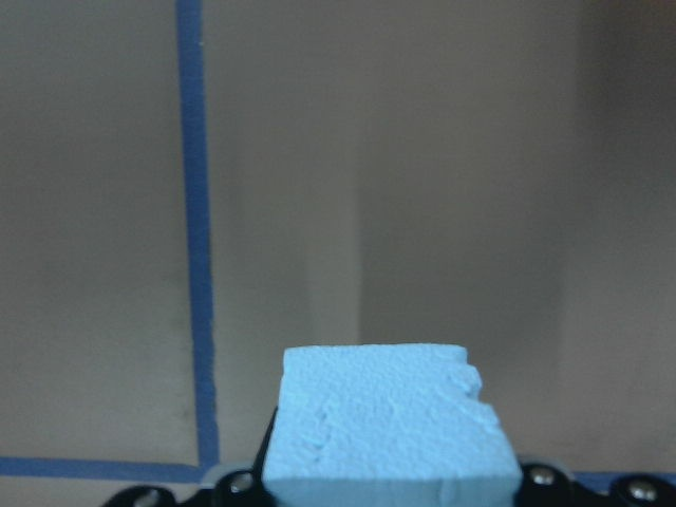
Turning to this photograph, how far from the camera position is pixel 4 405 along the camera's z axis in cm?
22.5

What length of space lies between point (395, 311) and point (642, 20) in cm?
14.9

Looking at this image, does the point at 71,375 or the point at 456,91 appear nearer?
the point at 456,91

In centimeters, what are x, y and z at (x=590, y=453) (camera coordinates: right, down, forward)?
(11.2, 8.9, 21.9)

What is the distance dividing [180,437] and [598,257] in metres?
0.199

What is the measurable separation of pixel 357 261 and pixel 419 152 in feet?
0.169

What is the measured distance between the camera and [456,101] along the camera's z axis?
0.196 metres

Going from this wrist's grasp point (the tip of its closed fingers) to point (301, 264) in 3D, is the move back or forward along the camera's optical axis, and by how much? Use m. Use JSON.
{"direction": "forward", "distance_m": 0.049}

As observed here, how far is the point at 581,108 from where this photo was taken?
19.4 cm

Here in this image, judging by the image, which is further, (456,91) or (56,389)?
(56,389)

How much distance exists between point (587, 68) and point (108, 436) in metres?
0.259

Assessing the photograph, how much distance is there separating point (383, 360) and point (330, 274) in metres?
0.075

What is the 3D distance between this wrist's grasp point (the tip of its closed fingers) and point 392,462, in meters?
0.055

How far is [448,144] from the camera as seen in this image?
198 mm

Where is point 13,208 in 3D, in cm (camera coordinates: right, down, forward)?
(-14.0, -1.9, 20.9)

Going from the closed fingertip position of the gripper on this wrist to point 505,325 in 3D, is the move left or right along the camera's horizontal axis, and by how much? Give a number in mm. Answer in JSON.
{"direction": "right", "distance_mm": 59}

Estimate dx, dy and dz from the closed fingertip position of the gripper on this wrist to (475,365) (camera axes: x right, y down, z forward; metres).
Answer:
(0.047, -0.009, 0.054)

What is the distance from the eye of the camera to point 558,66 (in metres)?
0.192

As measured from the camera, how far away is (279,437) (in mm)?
112

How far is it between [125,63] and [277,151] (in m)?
0.070

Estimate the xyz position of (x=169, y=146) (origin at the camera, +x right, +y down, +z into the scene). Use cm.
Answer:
(-7.0, -4.4, 20.2)

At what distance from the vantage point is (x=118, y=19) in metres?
0.195

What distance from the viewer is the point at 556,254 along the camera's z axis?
0.204 meters

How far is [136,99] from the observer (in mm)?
200
